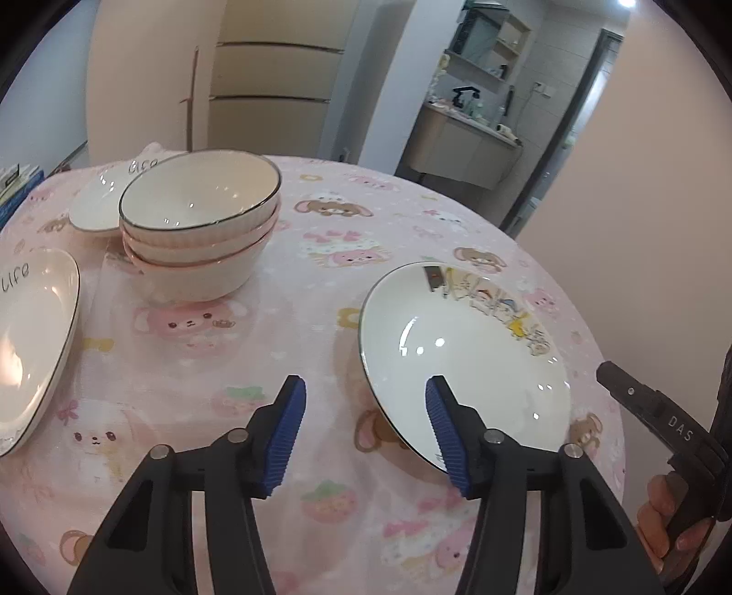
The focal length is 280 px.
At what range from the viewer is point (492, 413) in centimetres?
20.0

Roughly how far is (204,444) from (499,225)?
2256 millimetres

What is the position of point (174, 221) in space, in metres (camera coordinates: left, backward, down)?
(0.136, -0.159, -0.062)

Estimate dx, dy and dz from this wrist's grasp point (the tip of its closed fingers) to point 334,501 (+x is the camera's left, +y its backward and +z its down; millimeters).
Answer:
(18, -2, 75)

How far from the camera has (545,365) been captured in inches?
8.96

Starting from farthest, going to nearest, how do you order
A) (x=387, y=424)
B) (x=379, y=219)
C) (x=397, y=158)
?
1. (x=397, y=158)
2. (x=379, y=219)
3. (x=387, y=424)

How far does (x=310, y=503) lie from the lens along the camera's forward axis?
128mm

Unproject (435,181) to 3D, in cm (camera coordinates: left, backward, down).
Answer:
(-56.2, -205.2, -102.6)

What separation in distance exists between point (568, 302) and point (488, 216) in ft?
6.272

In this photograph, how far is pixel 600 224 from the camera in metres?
0.392

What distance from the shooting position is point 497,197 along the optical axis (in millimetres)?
1899

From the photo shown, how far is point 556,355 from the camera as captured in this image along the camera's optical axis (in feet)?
0.739

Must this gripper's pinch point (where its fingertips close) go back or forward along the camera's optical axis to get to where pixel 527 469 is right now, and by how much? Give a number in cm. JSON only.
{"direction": "back", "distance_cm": 6.8}

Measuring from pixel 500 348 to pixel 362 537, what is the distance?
203mm

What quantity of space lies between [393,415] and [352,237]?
0.208 m

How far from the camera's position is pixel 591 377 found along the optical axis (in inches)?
10.67

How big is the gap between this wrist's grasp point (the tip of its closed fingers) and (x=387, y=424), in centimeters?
6.2

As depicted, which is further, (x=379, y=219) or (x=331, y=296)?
(x=379, y=219)

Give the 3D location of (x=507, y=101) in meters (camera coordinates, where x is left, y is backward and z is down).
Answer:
(-1.100, -1.538, -1.614)

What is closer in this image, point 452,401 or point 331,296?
point 452,401

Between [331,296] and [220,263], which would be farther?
[331,296]

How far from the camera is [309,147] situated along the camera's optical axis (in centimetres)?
110.5

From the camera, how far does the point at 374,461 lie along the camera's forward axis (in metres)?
0.155

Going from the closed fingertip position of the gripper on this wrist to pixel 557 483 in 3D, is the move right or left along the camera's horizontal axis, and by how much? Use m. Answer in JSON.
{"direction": "right", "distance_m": 0.056}

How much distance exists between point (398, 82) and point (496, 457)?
1463 millimetres

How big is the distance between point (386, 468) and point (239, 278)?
0.159 metres

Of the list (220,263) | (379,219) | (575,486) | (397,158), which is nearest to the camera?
(575,486)
